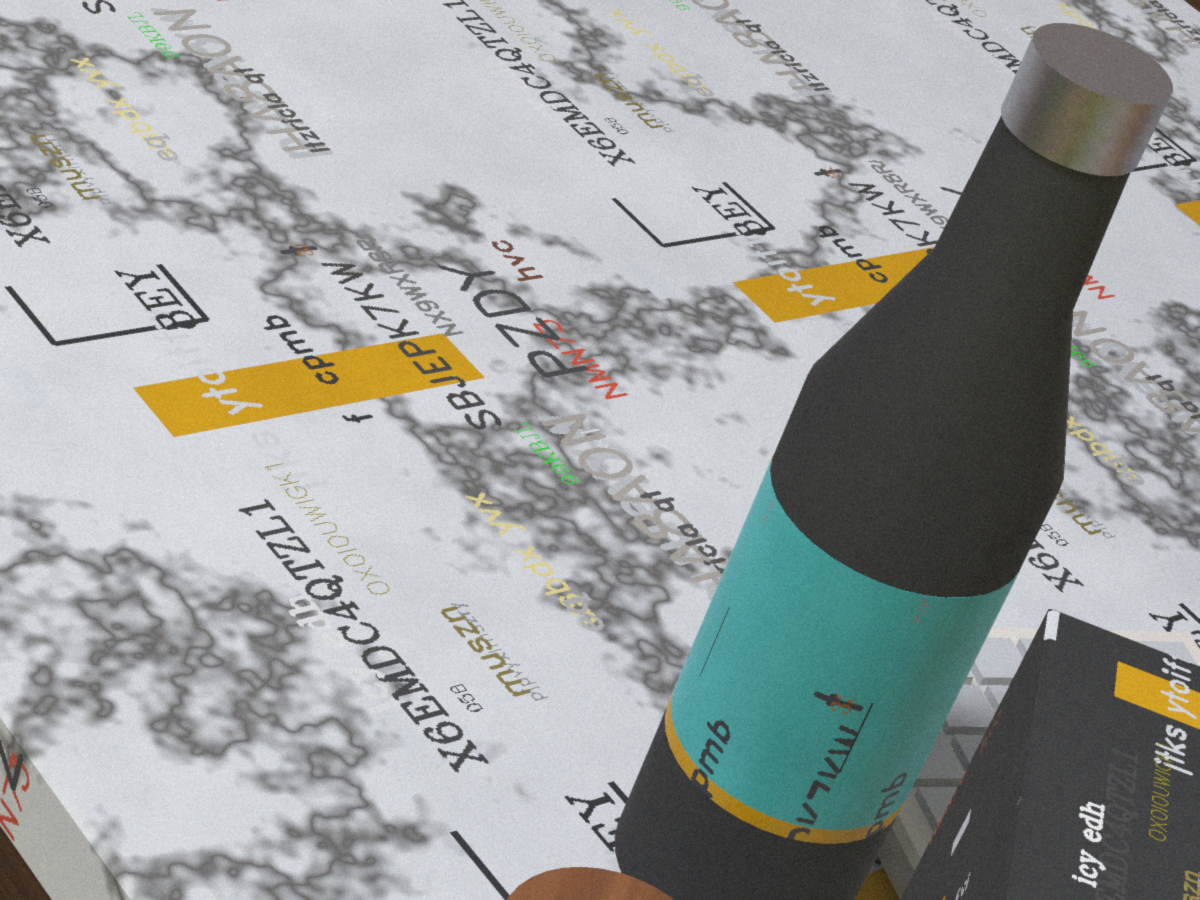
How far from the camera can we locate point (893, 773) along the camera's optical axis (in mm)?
657

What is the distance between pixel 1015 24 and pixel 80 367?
0.502m

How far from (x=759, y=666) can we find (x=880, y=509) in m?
0.054

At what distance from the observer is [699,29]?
1.070 m

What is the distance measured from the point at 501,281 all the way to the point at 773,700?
277 mm

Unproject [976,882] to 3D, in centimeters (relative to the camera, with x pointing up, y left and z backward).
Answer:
(-7.2, -6.2, -48.1)

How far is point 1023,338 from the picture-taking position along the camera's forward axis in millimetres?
598

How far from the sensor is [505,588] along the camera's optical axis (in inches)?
30.29

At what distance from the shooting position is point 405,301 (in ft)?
2.838

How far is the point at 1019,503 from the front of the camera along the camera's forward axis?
613 mm

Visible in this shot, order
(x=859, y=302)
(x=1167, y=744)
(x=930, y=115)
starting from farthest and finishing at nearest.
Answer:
(x=930, y=115), (x=859, y=302), (x=1167, y=744)

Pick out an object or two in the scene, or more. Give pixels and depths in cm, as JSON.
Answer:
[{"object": "bottle", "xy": [894, 512], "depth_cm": 61.0}]

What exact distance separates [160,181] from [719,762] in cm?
31.0

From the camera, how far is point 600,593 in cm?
78.0

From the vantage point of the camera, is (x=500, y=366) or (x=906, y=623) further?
(x=500, y=366)

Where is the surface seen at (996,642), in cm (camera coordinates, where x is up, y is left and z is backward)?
(-5.2, -10.7, -78.8)

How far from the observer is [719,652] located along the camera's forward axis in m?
0.654

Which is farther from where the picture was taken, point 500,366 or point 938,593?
point 500,366
